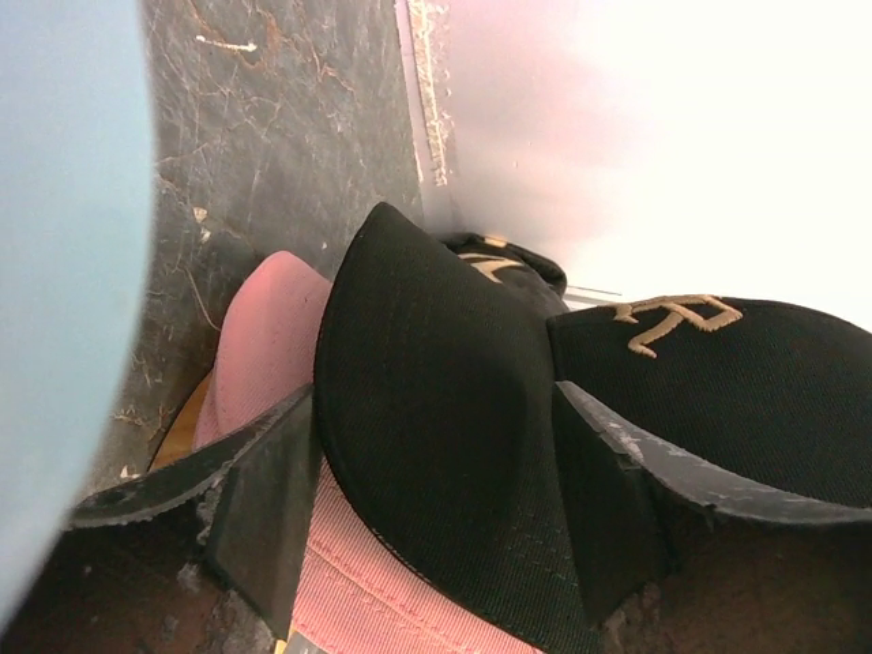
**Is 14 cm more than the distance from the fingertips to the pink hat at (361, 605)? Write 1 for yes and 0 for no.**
1

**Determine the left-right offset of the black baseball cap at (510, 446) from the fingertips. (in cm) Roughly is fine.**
Right by 2 cm.

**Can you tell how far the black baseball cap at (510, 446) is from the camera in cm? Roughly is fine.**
14 cm.

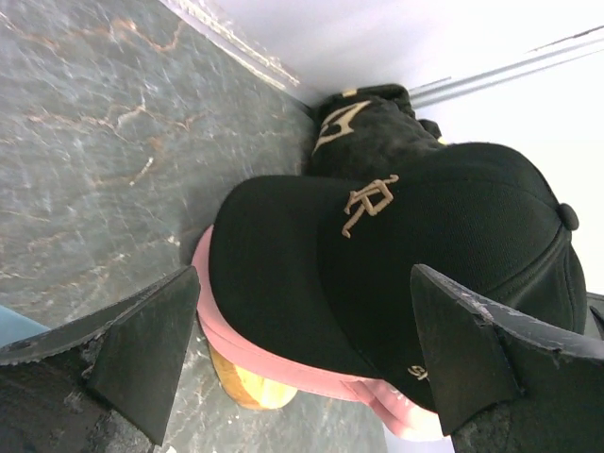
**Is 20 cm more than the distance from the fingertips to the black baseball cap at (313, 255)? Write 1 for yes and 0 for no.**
1

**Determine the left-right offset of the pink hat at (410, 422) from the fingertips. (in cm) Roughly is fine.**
Right by 7 cm.

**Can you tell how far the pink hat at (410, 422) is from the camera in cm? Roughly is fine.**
23 cm.

